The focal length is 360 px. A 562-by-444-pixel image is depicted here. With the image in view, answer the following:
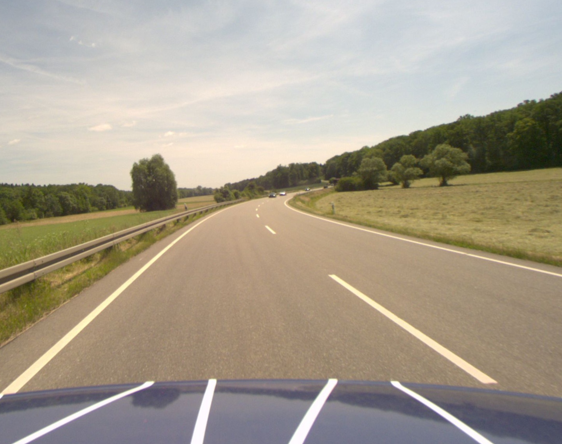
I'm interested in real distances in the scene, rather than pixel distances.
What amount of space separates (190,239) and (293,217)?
13357 millimetres

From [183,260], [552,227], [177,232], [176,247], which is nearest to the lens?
[183,260]

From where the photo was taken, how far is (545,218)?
2505 centimetres

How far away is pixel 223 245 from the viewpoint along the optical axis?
39.8 ft

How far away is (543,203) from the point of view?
34.5m

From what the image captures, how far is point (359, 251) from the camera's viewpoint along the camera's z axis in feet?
36.7

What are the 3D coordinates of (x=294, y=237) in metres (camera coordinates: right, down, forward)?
(0.37, 0.60, 14.54)

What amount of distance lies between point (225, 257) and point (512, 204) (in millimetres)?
35370

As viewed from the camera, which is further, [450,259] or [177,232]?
[177,232]

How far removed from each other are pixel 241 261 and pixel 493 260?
19.7 feet

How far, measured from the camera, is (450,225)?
24.1 metres

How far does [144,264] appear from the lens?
8.71 meters

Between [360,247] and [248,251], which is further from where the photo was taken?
[360,247]

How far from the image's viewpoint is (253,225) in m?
20.4

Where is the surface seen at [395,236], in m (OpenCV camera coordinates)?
(4.11, 0.52, 14.62)

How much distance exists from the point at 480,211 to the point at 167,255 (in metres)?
30.3

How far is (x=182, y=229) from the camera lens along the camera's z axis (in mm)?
18041

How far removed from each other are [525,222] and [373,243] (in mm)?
15918

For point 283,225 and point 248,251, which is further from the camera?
point 283,225

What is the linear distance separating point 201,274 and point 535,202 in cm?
3832

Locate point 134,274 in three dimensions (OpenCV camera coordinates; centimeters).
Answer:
(-336, 119, 764)

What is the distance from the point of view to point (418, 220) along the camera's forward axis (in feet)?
90.7

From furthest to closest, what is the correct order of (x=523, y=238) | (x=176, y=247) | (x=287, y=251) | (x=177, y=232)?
(x=523, y=238)
(x=177, y=232)
(x=176, y=247)
(x=287, y=251)
